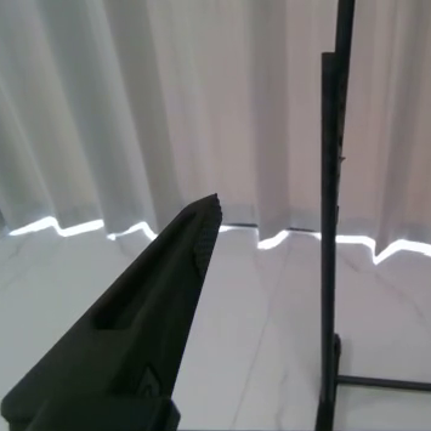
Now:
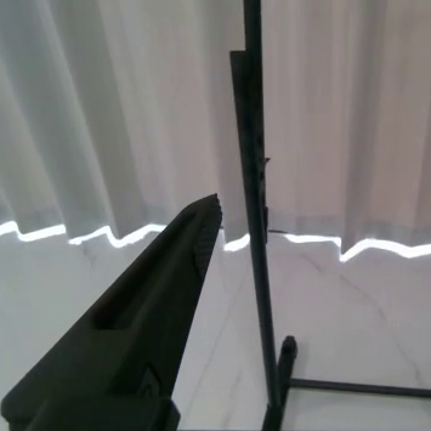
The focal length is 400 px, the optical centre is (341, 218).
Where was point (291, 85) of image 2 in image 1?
hidden
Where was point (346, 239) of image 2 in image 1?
[380, 240]
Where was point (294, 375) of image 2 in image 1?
[340, 372]
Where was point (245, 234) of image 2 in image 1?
[280, 232]
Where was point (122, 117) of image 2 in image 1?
[164, 115]
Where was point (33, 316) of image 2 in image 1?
[78, 310]
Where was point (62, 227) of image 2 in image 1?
[100, 223]
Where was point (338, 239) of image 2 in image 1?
[370, 241]
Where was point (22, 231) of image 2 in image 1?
[61, 226]
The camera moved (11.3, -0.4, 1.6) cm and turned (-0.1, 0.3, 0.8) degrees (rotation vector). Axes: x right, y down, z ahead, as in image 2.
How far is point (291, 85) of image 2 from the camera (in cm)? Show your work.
Match in image 1: hidden, so can't triangulate
Depth by eye ~ 114.3 cm
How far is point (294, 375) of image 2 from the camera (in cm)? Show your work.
Match in image 1: (340, 372)
Lens distortion: small
With the camera's turn undone = (340, 372) rotated by (0.1, -0.3, -0.8) degrees = (340, 371)
Parallax in x = 340 - 294 = 46 px
Pixels from centre = 340 - 341 = -1 px
Depth = (focal length * move right - pixels from centre * move ahead) / parallax = (400 * 11.3 - (-1) * 1.6) / 46 = (4520 - (-1.6)) / 46 = 4521.6 / 46 = 98.3 cm
